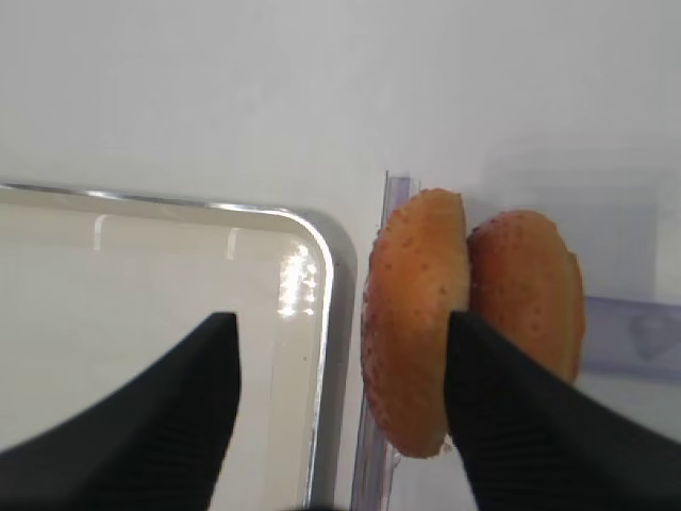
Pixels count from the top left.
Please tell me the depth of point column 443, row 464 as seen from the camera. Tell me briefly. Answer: I'd estimate 0.249 m.
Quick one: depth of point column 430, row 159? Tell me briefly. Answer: Close to 0.255 m.
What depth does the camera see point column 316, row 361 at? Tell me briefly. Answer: Roughly 0.260 m.
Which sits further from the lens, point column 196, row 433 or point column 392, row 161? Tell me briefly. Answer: Point column 392, row 161 is the farther one.
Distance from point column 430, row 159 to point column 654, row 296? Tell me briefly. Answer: They're about 0.118 m apart.
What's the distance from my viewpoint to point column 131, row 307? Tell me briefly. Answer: Approximately 0.277 m.
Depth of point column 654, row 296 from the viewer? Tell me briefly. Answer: That's 0.234 m.
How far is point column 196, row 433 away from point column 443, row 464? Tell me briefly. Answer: About 0.201 m, straight-line.
